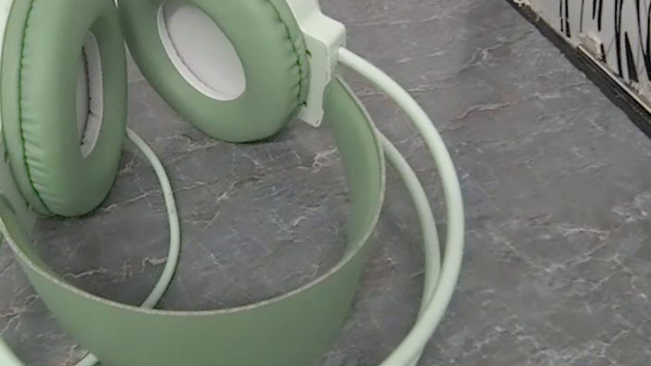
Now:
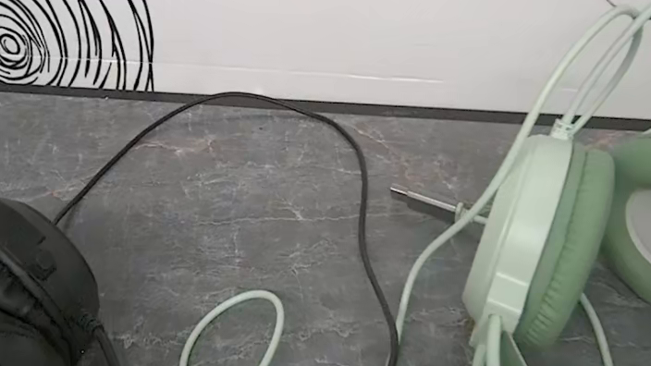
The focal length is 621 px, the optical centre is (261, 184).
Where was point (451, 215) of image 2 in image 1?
hidden
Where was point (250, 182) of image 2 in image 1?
out of view
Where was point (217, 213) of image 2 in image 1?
out of view
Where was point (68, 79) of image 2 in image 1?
out of view
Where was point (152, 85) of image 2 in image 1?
out of view
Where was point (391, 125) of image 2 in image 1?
out of view
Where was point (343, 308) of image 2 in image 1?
out of view
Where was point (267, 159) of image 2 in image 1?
out of view
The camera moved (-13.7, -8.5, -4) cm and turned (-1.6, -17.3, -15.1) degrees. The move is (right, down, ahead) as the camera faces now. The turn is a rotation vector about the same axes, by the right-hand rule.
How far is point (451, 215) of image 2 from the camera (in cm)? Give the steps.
Match in image 1: hidden, so can't triangulate
Depth by eye: about 40.8 cm
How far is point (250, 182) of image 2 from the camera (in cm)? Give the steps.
Match in image 1: out of view, so can't triangulate
Depth by eye: about 45.1 cm
